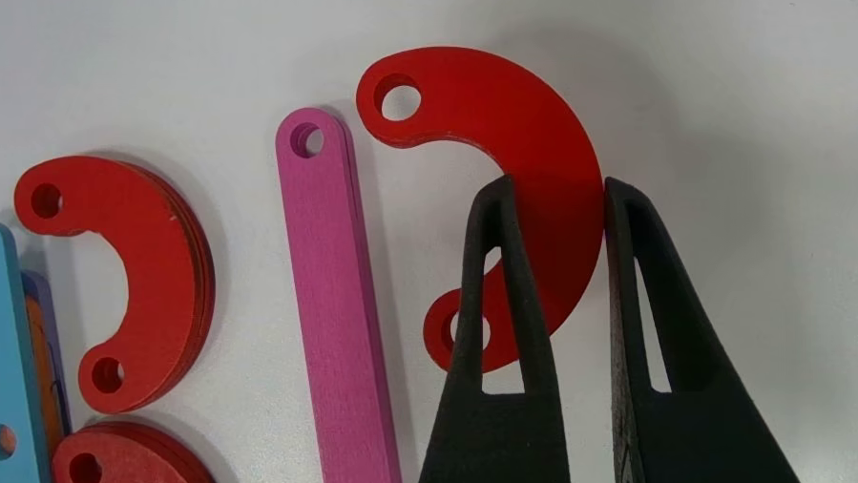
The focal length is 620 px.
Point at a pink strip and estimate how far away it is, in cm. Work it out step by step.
Position in the image: (328, 243)
Endpoints: (303, 340), (378, 329)
Size in the image = sqrt((378 - 303)**2 + (340 - 329)**2) = 76 px
True size ~ 1.9 cm
Depth = focal length * true size / size in the image = 620 * 1.9 / 76 = 15.5 cm
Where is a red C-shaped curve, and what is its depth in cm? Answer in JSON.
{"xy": [493, 110], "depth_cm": 12.7}
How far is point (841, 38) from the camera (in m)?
0.142
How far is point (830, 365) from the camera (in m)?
0.139
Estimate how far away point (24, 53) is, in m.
0.177
